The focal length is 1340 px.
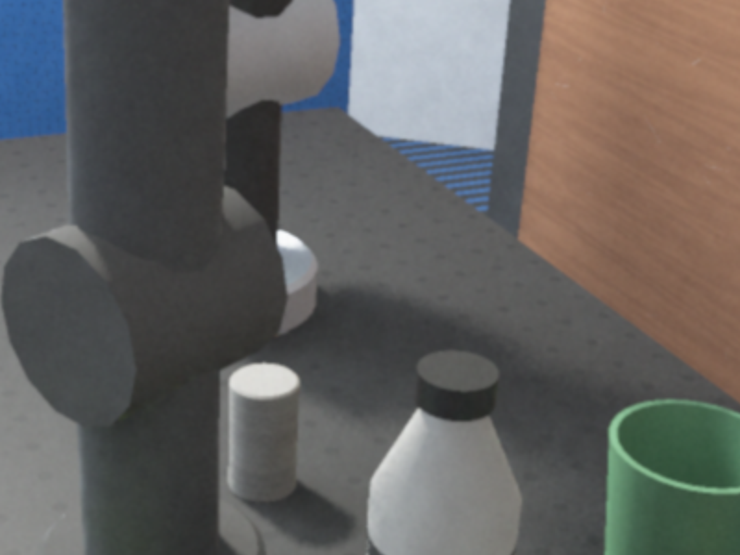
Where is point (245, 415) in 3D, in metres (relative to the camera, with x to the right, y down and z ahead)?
(-0.064, 0.071, 0.688)

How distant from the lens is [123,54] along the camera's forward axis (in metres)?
0.482

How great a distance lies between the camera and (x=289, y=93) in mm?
850

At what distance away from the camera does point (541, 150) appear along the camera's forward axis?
4.779 ft

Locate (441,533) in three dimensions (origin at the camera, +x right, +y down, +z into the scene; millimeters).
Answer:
(26, 93, 486)

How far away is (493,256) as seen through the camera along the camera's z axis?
3.352 ft

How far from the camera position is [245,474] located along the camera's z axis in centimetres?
70.3

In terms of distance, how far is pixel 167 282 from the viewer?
1.705ft

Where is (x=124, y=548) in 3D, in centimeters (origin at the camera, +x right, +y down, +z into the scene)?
(-10.7, 11.8, 57.8)

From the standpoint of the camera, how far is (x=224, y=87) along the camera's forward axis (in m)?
0.512

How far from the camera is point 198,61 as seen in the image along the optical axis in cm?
49.2

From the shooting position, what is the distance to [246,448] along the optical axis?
2.284ft
